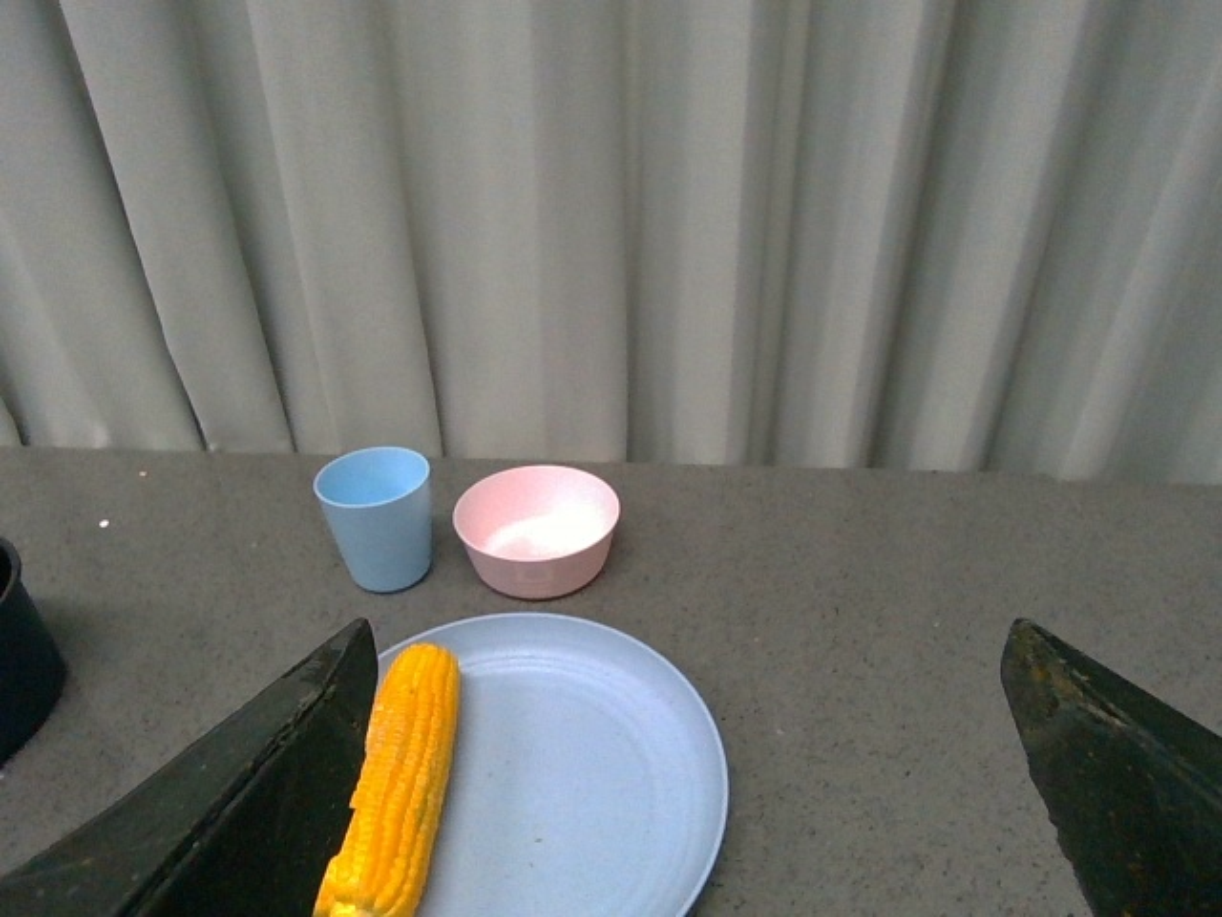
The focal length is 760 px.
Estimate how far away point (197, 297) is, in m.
0.62
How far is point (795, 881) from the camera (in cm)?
35.6
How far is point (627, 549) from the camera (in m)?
0.58
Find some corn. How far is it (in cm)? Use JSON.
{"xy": [375, 877], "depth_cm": 31.1}
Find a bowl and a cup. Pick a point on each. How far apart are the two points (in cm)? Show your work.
Bowl: at (531, 524), depth ≈ 59.6 cm
Cup: at (388, 543), depth ≈ 51.1 cm
Difference across the image ≈ 8.8 cm
Depth difference = 59.6 - 51.1 = 8.5 cm
Straight-line distance = √(difference across the image² + depth difference²) = √(8.8² + 8.5²) = 12.2 cm
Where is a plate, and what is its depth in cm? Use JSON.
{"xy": [587, 801], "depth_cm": 38.8}
